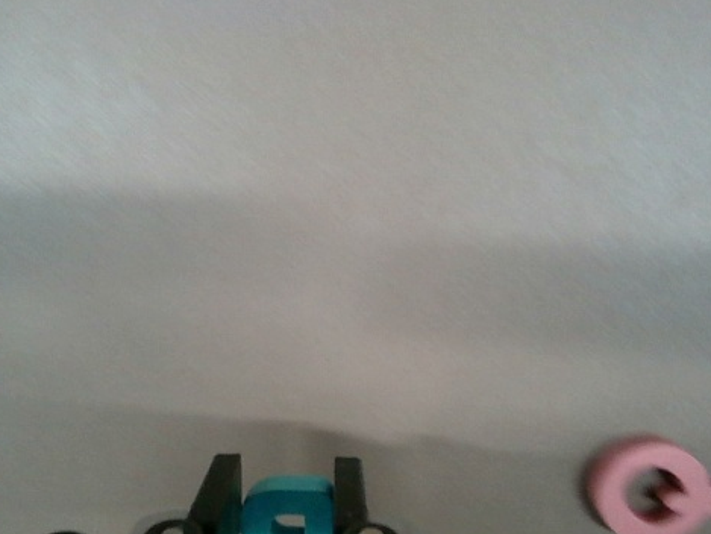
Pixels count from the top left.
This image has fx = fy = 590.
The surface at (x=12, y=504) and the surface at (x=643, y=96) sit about twenty-four centimetres from each other.
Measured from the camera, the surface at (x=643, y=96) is seventeen centimetres away.
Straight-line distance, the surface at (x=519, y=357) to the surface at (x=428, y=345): three centimetres.
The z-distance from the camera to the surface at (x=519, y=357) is eighteen centimetres.
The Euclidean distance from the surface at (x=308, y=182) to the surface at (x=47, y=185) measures eight centimetres.
